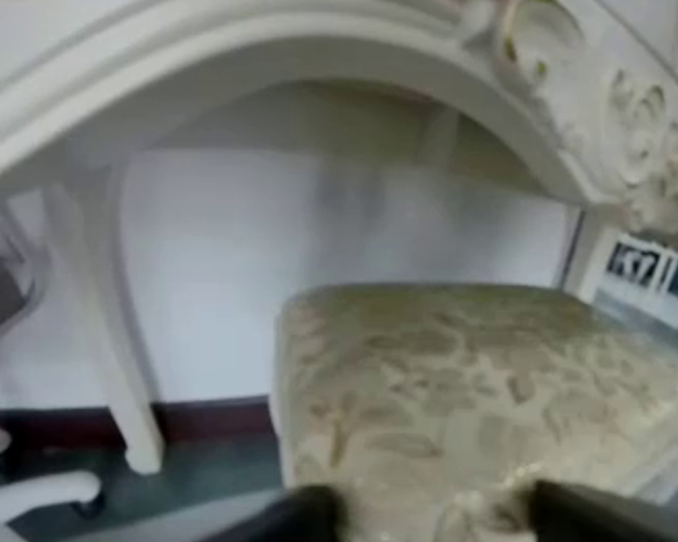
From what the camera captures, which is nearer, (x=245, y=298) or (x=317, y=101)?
(x=317, y=101)

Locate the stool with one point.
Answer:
[471,384]

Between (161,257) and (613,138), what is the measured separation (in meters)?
0.63

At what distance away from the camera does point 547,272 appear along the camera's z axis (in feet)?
2.27

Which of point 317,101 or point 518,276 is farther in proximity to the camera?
point 518,276

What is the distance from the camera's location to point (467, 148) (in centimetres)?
53.7

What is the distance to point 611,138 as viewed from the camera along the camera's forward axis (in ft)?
0.35

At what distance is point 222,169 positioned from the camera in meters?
0.51

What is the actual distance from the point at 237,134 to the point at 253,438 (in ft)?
1.97

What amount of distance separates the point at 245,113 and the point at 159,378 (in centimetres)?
54.6

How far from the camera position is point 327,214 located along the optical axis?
0.58 metres

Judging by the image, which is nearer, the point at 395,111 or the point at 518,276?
the point at 395,111

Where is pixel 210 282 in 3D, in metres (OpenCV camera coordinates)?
(-0.242, 0.016, 0.599)

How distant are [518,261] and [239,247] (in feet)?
2.06

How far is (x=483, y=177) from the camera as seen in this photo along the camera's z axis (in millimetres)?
574

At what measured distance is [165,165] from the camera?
489 millimetres

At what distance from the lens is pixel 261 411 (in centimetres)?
69.7

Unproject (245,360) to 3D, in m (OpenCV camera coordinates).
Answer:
(-0.214, 0.192, 0.688)
